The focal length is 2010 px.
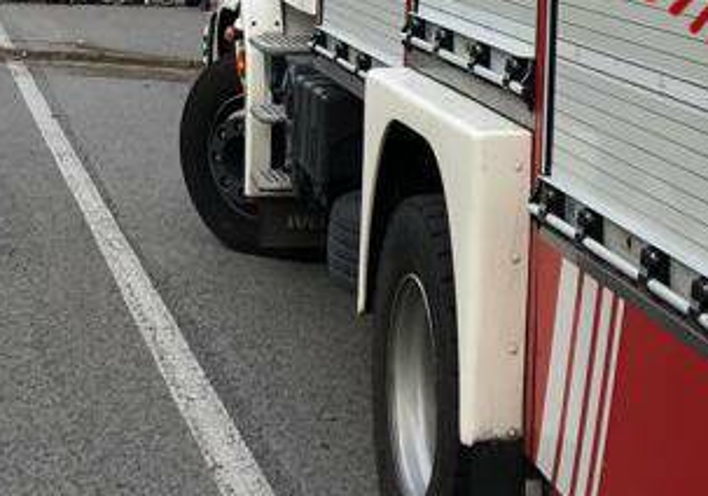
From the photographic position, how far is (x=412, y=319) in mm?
4997

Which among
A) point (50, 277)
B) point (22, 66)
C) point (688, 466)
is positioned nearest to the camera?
point (688, 466)

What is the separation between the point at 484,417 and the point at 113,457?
6.56 ft

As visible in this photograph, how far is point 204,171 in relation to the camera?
905 cm

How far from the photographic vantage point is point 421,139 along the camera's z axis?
500 cm

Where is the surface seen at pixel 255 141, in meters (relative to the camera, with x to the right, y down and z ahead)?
(-0.39, -0.42, 7.89)

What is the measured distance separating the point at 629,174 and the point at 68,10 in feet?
62.9

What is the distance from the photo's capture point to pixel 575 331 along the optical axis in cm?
389

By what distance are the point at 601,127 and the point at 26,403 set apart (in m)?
3.30

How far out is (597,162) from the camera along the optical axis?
12.3 feet

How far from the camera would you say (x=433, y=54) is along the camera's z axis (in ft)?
16.6

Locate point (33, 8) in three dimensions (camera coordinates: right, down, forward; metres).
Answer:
(-3.61, -2.70, 22.39)

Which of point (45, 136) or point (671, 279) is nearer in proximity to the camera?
point (671, 279)

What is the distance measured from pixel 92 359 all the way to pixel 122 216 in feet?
9.15

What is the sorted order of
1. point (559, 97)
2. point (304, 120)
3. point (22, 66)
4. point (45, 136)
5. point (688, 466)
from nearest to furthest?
point (688, 466), point (559, 97), point (304, 120), point (45, 136), point (22, 66)

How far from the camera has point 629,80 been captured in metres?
3.57

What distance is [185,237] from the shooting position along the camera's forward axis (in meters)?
9.39

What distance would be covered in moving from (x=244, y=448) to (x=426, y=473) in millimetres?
1336

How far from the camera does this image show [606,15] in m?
3.69

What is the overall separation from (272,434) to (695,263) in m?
3.17

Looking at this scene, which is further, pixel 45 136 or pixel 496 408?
pixel 45 136

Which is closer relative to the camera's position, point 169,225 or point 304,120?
point 304,120

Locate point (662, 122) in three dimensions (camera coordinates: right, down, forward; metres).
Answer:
(0.52, -0.21, 3.42)
